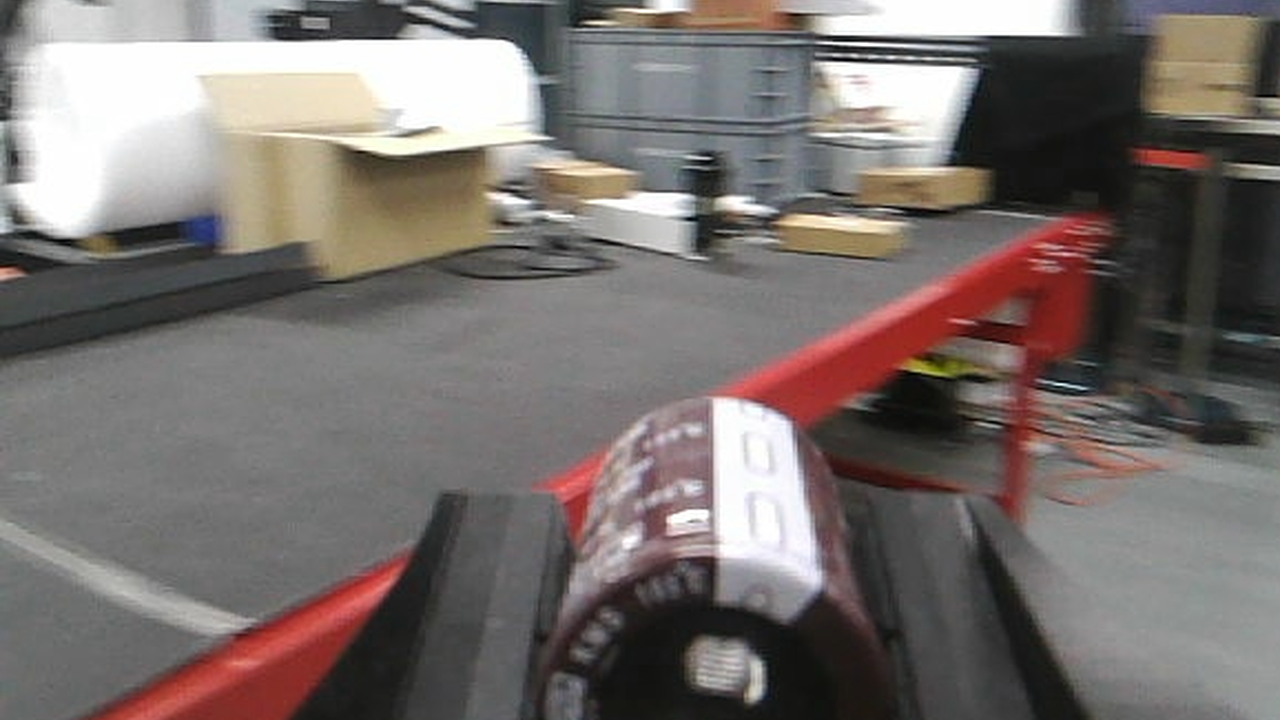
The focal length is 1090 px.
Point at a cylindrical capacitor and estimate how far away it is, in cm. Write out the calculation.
Pixel: (709, 630)
Edge pixels: (556, 619), (873, 619)
Span in the image = 873 − 556 = 317 px
Real span ≈ 2.7 cm
Depth = focal length × real span / span in the image = 1090 × 2.7 / 317 = 9.3 cm
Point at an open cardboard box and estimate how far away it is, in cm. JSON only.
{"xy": [357, 187], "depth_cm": 205.7}
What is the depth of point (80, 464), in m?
1.045
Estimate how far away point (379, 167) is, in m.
2.110
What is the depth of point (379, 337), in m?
1.413
